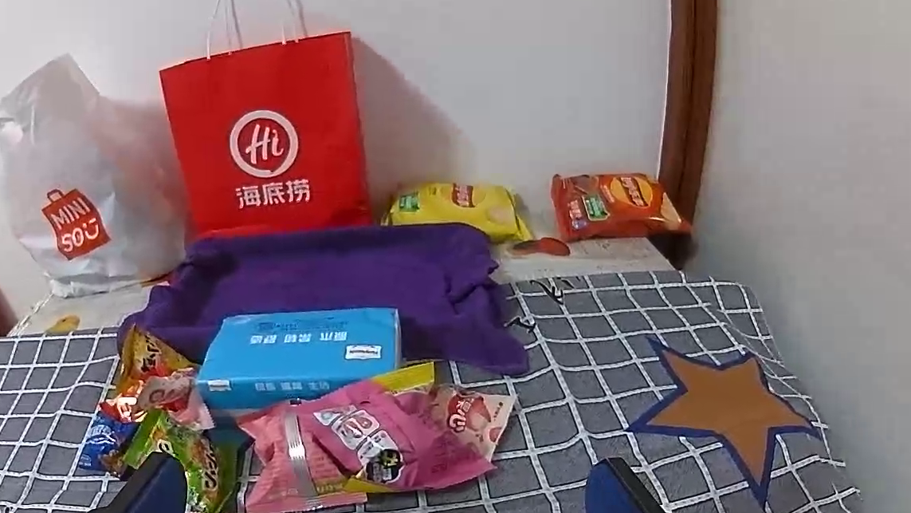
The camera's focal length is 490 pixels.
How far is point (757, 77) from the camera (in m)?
0.422
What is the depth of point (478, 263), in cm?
49.1
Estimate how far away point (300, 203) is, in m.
0.592
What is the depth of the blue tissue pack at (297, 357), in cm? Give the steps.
True size ≈ 15.6 cm
Opposite edges: (201, 366), (399, 349)
Apparent size = √((399 − 201)² + (366 − 349)²) = 199 px
Depth = focal length × true size / apparent size = 490 × 15.6 / 199 = 38.4 cm
